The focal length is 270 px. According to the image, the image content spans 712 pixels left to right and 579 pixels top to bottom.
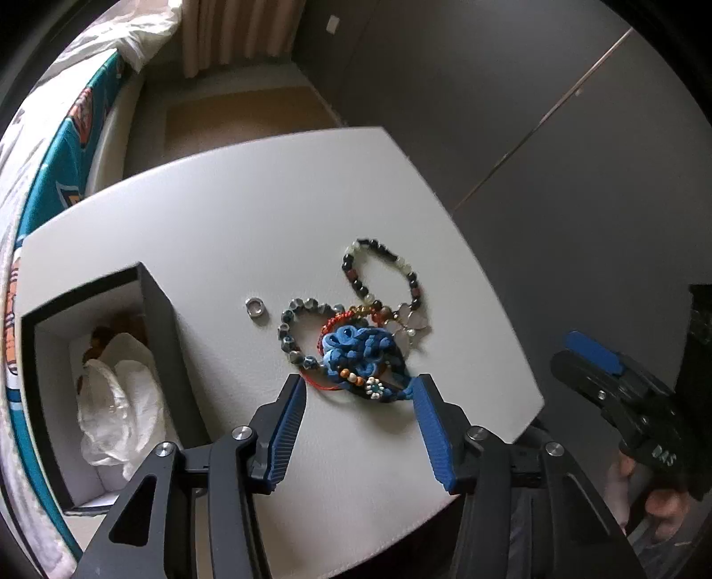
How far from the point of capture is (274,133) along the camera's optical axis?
0.81 m

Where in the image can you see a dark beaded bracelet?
(383, 279)

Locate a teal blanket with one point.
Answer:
(58,178)

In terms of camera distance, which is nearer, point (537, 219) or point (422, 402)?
point (422, 402)

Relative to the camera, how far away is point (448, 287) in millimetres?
227

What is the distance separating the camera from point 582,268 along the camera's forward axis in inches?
15.97

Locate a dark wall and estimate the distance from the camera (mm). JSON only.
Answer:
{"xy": [538, 138], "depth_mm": 381}

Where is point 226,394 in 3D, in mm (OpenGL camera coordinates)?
(-81, -53, -150)

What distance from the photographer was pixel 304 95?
95.0cm

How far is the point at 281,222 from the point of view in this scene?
0.20m

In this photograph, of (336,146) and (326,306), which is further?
(336,146)

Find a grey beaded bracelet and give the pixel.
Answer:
(296, 328)

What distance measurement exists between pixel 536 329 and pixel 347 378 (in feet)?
1.91

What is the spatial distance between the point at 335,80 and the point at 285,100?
0.23 meters

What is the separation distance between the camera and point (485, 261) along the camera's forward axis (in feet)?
2.06

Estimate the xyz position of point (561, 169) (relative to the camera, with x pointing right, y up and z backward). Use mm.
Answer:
(395, 270, -370)

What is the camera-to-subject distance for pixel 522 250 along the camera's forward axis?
0.52 meters

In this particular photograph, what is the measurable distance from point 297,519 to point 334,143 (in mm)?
326

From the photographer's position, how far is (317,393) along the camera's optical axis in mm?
169

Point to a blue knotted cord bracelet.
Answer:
(363, 350)

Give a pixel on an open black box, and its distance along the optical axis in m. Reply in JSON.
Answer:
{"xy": [160, 339], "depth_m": 0.111}

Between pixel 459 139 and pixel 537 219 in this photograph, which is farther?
pixel 459 139

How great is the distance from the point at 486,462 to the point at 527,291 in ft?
1.98
